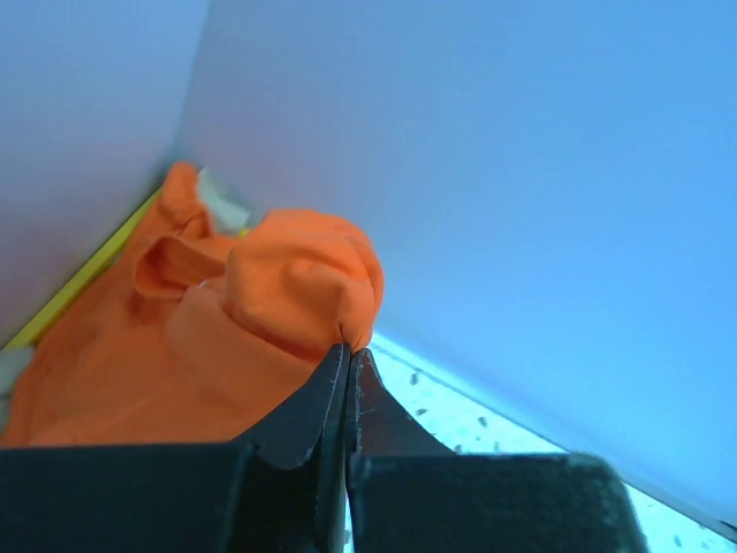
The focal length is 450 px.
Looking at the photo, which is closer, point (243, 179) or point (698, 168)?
point (698, 168)

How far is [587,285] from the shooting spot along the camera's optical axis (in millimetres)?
492

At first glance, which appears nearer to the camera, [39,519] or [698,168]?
[39,519]

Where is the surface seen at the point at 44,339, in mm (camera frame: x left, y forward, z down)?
(307, 411, 55)

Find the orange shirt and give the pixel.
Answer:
(265, 300)

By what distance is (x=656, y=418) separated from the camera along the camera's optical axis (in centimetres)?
65.0

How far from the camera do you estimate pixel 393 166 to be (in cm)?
44.7

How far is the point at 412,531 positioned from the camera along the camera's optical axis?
0.03 metres

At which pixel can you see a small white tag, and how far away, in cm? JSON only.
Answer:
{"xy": [225, 205], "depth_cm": 54.1}

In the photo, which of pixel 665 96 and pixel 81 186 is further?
pixel 81 186

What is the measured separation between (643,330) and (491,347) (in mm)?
188

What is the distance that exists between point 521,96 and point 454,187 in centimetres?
10.9

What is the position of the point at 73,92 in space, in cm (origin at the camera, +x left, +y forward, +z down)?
(19.3, 28.3, -11.9)

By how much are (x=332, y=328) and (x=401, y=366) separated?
51.7 cm

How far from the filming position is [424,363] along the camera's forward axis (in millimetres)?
669

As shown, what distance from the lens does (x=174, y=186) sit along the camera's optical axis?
1.681ft

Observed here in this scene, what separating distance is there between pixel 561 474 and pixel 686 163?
423 mm

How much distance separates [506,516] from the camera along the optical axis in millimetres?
31

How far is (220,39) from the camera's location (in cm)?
39.7
